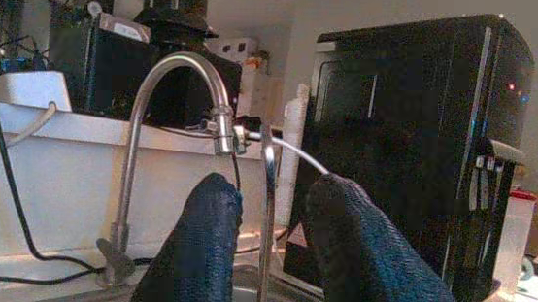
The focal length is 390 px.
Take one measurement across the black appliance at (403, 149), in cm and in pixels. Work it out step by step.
Real size ≈ 35.6 cm
Opposite edges: (304, 135), (514, 166)
Size in the image = sqrt((514 - 304)^2 + (166 - 135)^2) = 212 px
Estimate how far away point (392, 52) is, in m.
0.60
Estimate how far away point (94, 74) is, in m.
0.64
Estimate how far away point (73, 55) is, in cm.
67.1
